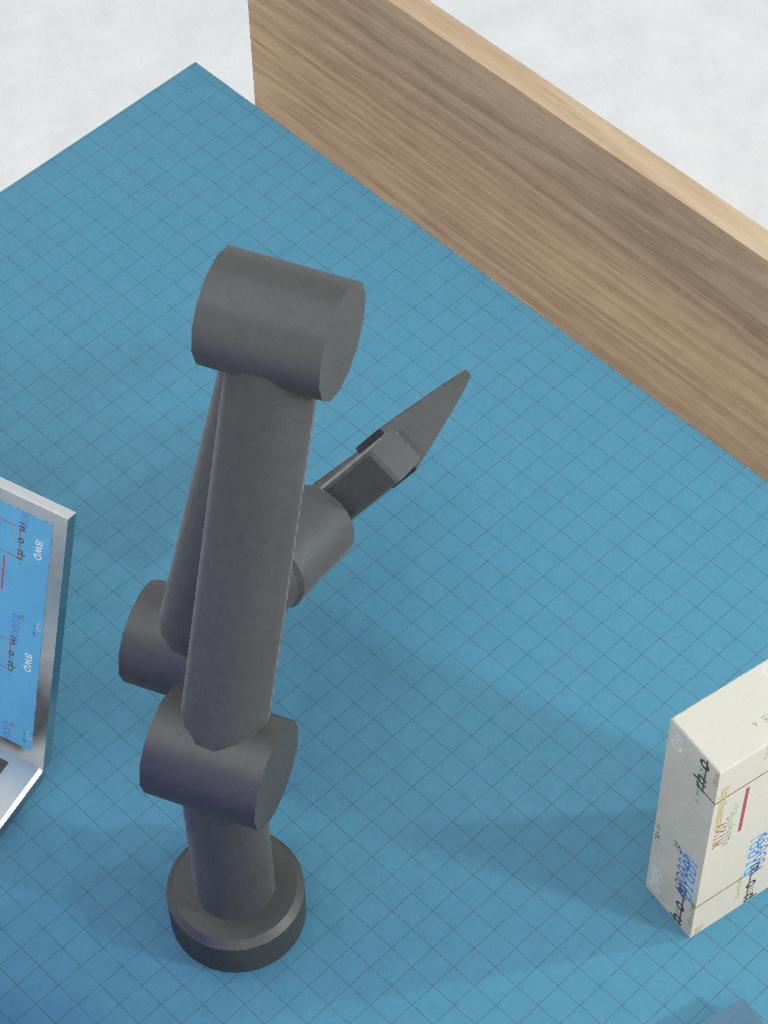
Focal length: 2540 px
Query: Tell me how far into the scene point (597,843) sits, measured from the camera. Measure in meters. Leave out the unit.
Result: 1.46
Query: If I drew a straight line from point (681,756) to point (597,843), how long would it be? Measure in meters. Leave out the unit.
Result: 0.17
Query: i need the depth for point (34,689)
Measure in meters. Leave out the unit.
Result: 1.45
Query: Answer this for the image: point (464,381) closer to the camera than point (625,58)? Yes or no?
Result: Yes.
Query: I need the actual distance from point (34,689) to point (464,381), not the on-screen one. Measure in meters. Leave out the unit.
Result: 0.31
Query: Q: distance between point (625,58) and point (331,409)? Measure in meters. Leave out the unit.
Result: 1.45
Query: When you look at this photo, can you tell me which of the two, point (394,295) or point (681,756), is positioned farther away from the camera that took it?
Result: point (394,295)
Query: what is distance of point (331,409) to the camera
Measure in meters. Leave out the unit.
Result: 1.66
